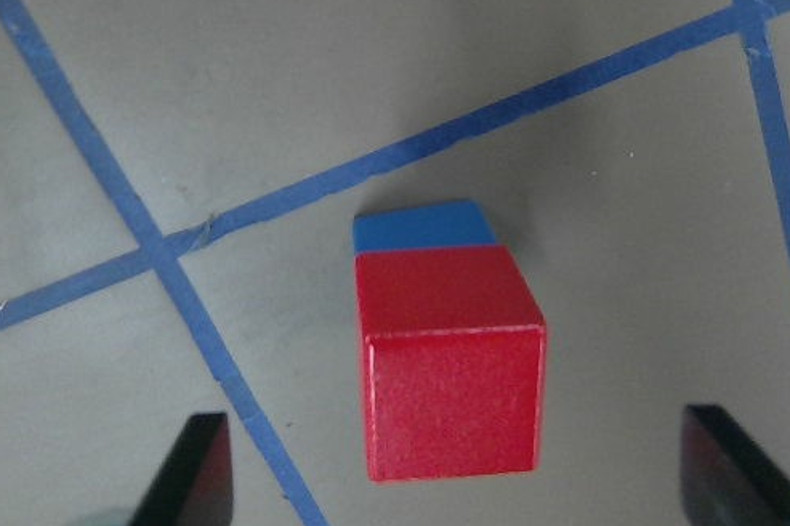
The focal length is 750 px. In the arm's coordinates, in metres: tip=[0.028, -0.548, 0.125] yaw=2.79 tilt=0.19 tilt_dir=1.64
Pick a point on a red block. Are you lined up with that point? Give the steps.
Red block: pixel (451, 318)
Where the gripper would land: (427, 330)
Offset right in the picture ≈ 0.006 m
Offset up in the picture ≈ 0.002 m
Picture right, in the arm's axes = (cos(yaw), sin(yaw)) = (cos(2.79), sin(2.79)) = (-0.939, 0.344)
Picture up, in the arm's axes = (-sin(yaw), cos(yaw)) = (-0.344, -0.939)
Move = offset right × picture right + offset up × picture up = 0.006 × (-0.939, 0.344) + 0.002 × (-0.344, -0.939) = (-0.006, 0.000) m
Target = tip + move = (0.028, -0.548) + (-0.006, 0.000) = (0.022, -0.548) m
Length of the move = √((-0.006)² + 0.000²) = 0.006 m
Lined up (within 0.02 m)? 0.006 < 0.02, so yes
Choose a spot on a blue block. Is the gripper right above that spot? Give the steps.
Blue block: pixel (447, 225)
Where the gripper would land: (427, 330)
Offset right in the picture ≈ 0.016 m
Offset up in the picture ≈ 0.000 m
Picture right, in the arm's axes = (cos(yaw), sin(yaw)) = (cos(2.79), sin(2.79)) = (-0.939, 0.344)
Picture up, in the arm's axes = (-sin(yaw), cos(yaw)) = (-0.344, -0.939)
Move = offset right × picture right + offset up × picture up = 0.016 × (-0.939, 0.344) + 0.000 × (-0.344, -0.939) = (-0.015, 0.006) m
Target = tip + move = (0.028, -0.548) + (-0.015, 0.006) = (0.013, -0.542) m
Length of the move = √((-0.015)² + 0.006²) = 0.016 m
Lined up (within 0.02 m)? 0.016 < 0.02, so yes
